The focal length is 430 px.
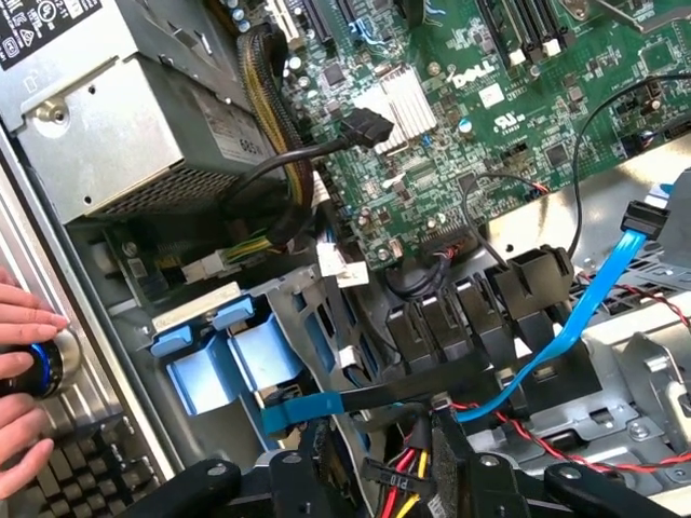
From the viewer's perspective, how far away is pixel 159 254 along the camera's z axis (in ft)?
0.715

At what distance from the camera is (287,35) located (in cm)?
28.0

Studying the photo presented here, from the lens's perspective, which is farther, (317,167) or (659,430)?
(317,167)

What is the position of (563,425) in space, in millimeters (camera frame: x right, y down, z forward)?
(114, 85, 220)

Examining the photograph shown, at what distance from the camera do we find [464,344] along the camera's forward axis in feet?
0.746

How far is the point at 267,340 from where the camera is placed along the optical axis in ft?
0.586

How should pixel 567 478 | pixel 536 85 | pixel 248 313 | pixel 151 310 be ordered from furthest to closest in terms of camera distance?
pixel 536 85 > pixel 151 310 > pixel 248 313 > pixel 567 478

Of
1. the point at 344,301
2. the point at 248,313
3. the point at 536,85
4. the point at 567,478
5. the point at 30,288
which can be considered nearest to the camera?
the point at 567,478

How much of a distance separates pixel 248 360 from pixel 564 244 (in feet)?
0.777

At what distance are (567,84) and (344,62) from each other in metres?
0.147

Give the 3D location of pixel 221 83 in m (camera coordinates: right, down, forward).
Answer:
(-0.069, -0.102, 0.238)

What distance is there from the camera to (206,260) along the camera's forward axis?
234mm

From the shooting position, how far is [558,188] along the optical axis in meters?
0.280

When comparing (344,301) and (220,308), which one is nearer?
(220,308)

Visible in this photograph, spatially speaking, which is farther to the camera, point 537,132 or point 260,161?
point 537,132

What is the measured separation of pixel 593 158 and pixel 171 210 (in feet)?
0.863

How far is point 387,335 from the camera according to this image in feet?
0.998

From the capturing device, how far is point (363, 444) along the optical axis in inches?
7.99

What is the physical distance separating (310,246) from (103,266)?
13.3 cm

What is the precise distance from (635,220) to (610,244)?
0.135 meters

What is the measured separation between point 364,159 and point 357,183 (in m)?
0.018

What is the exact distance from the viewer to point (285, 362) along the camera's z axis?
179 millimetres

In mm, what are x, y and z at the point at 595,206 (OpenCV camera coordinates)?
(172, -39, 288)
